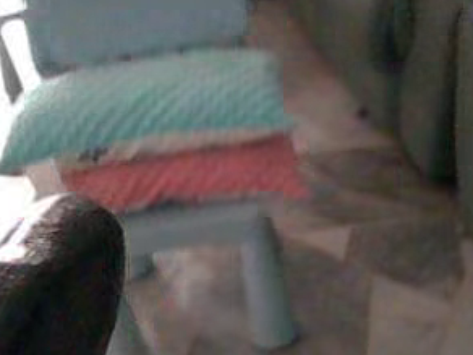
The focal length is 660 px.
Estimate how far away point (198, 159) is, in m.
1.014
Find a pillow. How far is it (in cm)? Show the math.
Pixel: (206, 98)
Opposite edges: (14, 124), (277, 88)
Span in the image = sqrt((277 - 14)^2 + (124 - 88)^2) = 265 px
Actual span: about 39.7 cm
Distance from the camera = focal length * actual span / span in the image = 660 * 39.7 / 265 = 98.9 cm
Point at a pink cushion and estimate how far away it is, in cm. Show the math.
Pixel: (259, 167)
Opposite edges: (65, 184), (296, 167)
Span in the image = sqrt((296 - 65)^2 + (184 - 167)^2) = 232 px
Actual span: about 35.3 cm
Distance from the camera = focal length * actual span / span in the image = 660 * 35.3 / 232 = 100.4 cm
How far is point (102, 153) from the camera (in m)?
0.982
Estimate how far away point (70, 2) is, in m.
1.074
